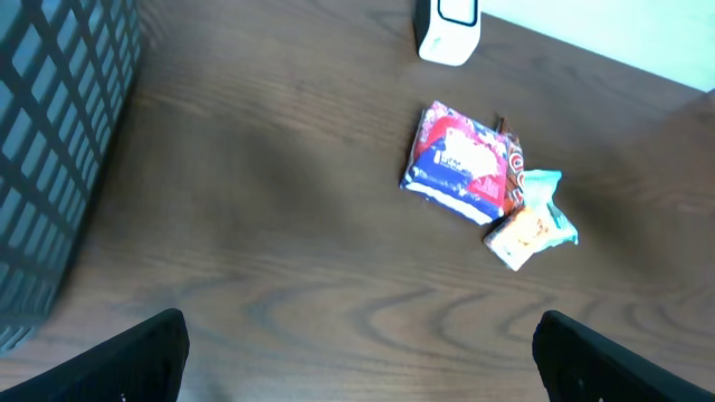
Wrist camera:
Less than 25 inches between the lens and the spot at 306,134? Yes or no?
Yes
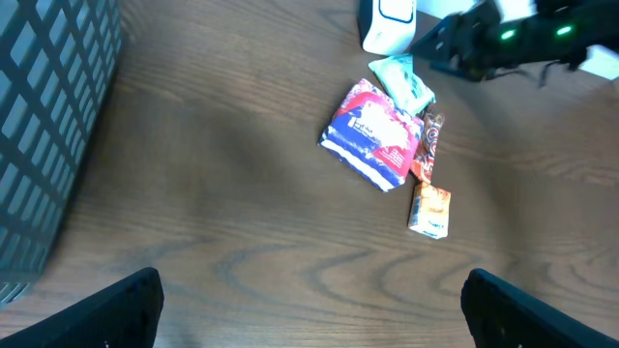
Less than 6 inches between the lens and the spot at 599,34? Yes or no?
No
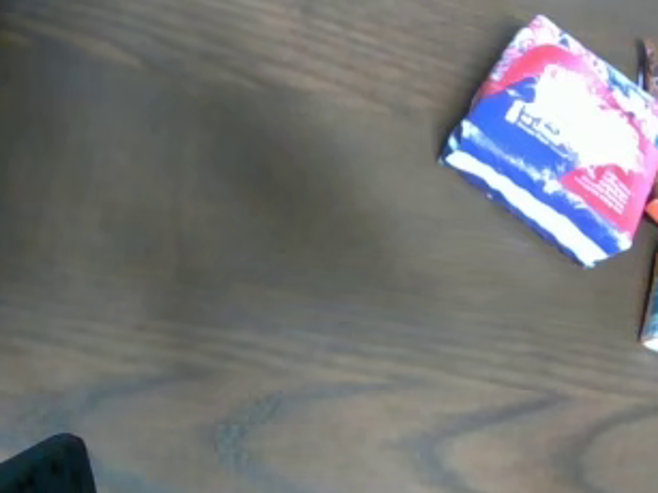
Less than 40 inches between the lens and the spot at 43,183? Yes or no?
Yes
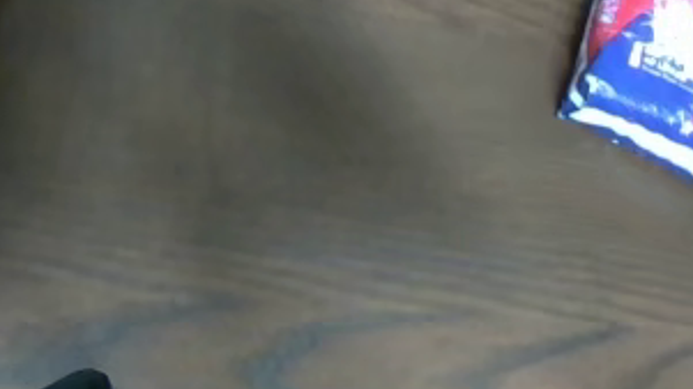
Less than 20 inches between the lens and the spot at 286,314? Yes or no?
Yes
